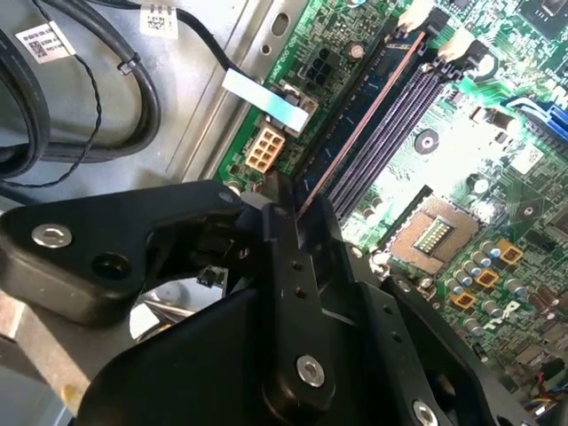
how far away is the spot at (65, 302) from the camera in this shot About 6.2 centimetres from the camera.
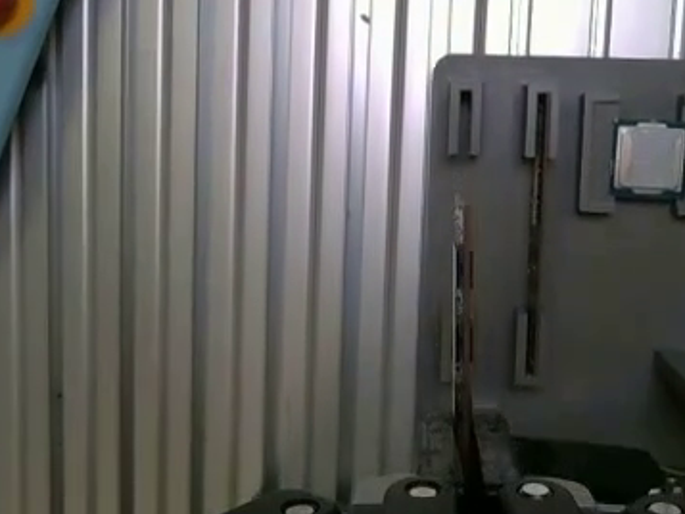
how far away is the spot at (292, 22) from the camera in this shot About 38.1 centimetres from the camera.
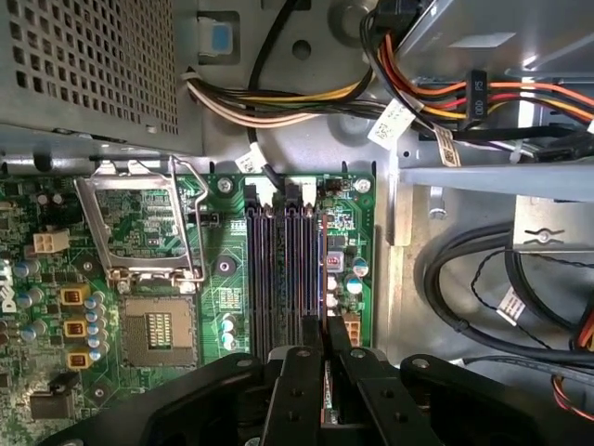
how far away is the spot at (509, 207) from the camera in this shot About 20.4 centimetres from the camera.
